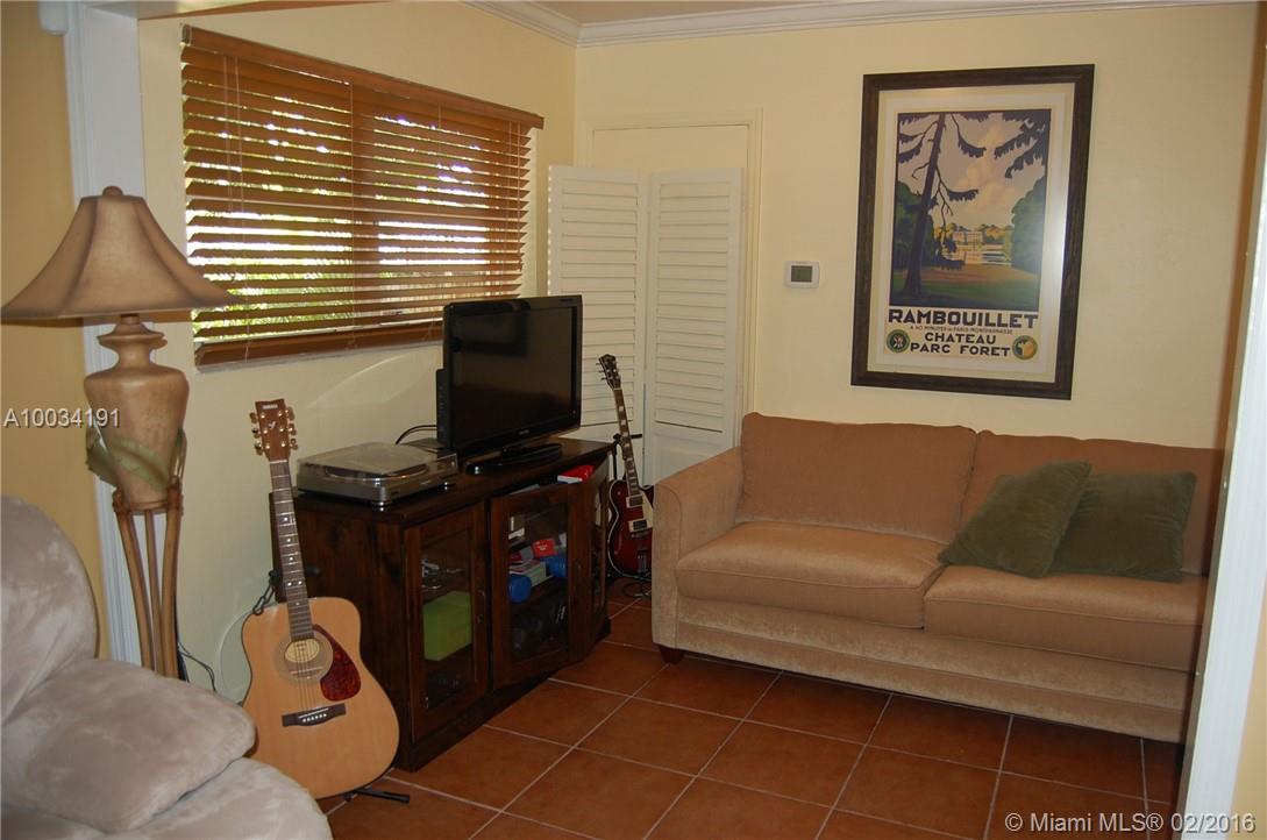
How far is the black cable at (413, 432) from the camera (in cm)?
320.7
